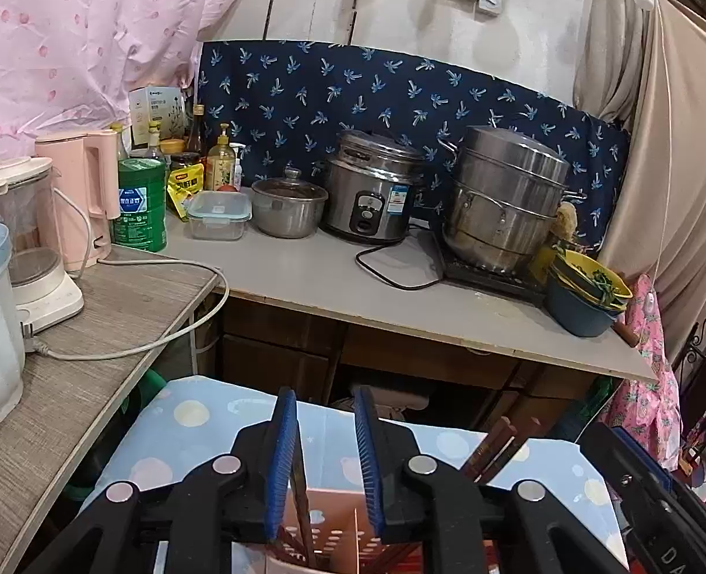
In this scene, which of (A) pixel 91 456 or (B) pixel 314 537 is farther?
(A) pixel 91 456

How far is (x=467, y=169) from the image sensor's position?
77.0cm

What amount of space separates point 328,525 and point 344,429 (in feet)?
0.66

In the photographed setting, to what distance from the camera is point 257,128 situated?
1.06 metres

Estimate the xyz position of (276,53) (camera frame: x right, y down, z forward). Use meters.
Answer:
(-0.219, -0.724, 0.920)

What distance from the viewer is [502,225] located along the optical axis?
74.5cm

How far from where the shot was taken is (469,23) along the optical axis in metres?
0.92

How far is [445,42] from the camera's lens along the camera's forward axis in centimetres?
95.8

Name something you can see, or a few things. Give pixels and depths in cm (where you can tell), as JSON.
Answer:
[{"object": "grey side table", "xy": [50, 391], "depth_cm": 29.0}, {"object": "rice cooker", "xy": [373, 193], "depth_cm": 83.3}, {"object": "pink kettle", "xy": [82, 199]}, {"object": "dark chopstick", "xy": [302, 496]}, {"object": "steamer pot", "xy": [505, 199], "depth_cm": 72.6}, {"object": "back counter", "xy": [382, 292], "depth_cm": 71.5}]

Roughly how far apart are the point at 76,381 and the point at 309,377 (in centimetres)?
58.3

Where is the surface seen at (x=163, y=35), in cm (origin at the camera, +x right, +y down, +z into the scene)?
(-49.1, -69.4, 69.3)

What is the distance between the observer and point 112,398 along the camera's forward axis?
12.50 inches

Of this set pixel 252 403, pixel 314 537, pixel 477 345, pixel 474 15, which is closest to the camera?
pixel 314 537

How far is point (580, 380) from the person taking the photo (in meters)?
0.80

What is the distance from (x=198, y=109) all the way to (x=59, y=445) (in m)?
0.93

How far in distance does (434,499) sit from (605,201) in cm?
123.5

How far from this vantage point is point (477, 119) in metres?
0.97

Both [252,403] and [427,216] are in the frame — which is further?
[427,216]
